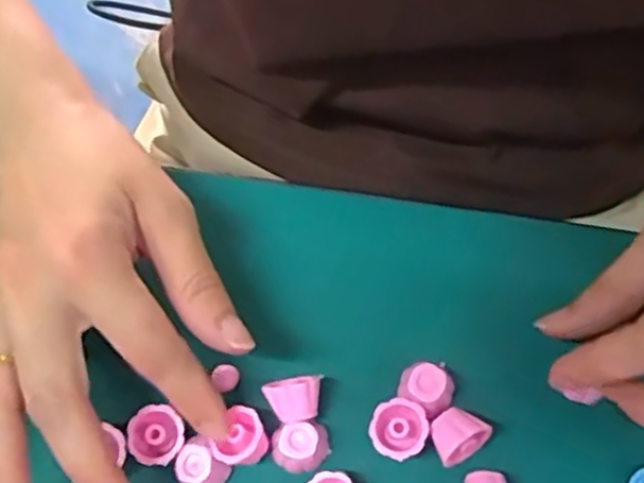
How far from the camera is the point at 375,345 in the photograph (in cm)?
28.3

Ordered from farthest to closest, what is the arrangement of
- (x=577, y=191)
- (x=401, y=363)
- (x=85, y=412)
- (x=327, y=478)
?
1. (x=577, y=191)
2. (x=401, y=363)
3. (x=327, y=478)
4. (x=85, y=412)

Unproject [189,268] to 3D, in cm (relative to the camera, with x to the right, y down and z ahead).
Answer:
(-4.4, 0.9, 24.9)

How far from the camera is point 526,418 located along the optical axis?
0.27 meters

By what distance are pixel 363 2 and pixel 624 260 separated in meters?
0.13

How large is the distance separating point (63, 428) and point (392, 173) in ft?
0.66

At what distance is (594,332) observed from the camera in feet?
0.83

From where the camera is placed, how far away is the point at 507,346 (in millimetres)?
274

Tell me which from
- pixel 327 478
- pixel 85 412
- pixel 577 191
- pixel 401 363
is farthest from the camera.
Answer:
pixel 577 191

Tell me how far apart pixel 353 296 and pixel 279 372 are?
0.04 meters

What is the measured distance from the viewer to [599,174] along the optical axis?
0.35 metres

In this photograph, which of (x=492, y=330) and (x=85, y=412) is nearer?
(x=85, y=412)

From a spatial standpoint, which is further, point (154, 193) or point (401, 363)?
point (401, 363)

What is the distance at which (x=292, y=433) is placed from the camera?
25.8 centimetres

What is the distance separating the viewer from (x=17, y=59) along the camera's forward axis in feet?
0.94

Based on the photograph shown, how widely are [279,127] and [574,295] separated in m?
0.17

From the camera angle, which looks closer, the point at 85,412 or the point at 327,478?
the point at 85,412

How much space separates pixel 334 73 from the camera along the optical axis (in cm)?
31.1

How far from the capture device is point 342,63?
11.94 inches

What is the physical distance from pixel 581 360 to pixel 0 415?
188 millimetres

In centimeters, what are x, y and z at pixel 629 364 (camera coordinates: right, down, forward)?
(9.8, 3.9, 23.0)

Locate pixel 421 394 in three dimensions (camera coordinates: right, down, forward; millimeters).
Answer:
(36, 55, 261)

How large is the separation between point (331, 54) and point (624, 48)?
0.363 ft
